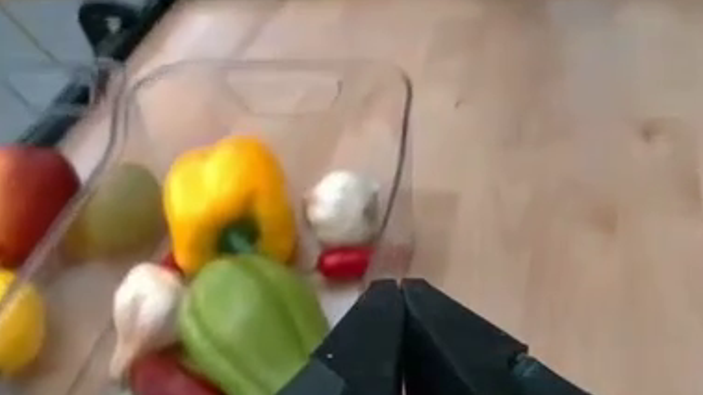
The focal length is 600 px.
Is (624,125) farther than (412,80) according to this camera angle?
No

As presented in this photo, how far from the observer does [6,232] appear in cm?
35.9

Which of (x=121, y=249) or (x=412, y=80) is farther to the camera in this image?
(x=412, y=80)

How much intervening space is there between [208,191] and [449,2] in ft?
1.17

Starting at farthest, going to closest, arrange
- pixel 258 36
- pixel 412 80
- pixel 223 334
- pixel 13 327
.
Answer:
pixel 258 36, pixel 412 80, pixel 13 327, pixel 223 334

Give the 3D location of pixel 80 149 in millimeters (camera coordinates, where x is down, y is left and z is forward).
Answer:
(-41, 232, 510)

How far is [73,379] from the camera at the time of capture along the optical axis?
343mm

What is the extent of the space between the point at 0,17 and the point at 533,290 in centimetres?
328.5

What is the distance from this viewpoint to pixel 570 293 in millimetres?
325

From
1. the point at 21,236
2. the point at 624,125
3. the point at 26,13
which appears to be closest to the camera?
the point at 21,236

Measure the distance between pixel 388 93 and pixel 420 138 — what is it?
62 mm

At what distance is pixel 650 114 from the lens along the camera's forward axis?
42.1 centimetres

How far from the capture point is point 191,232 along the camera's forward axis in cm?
32.6

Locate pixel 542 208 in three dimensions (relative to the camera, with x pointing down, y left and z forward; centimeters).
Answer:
(0.7, -11.7, 37.2)

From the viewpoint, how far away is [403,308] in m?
0.09

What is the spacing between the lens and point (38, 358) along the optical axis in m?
0.35

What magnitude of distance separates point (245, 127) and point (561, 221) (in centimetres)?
20.3

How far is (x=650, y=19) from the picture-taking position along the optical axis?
506 mm

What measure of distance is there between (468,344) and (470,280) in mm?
272

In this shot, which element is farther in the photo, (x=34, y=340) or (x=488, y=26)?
(x=488, y=26)

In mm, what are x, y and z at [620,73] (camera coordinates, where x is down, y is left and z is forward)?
(-94, -204, 460)

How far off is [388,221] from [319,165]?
0.253ft

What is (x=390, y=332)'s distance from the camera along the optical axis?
8.3 cm
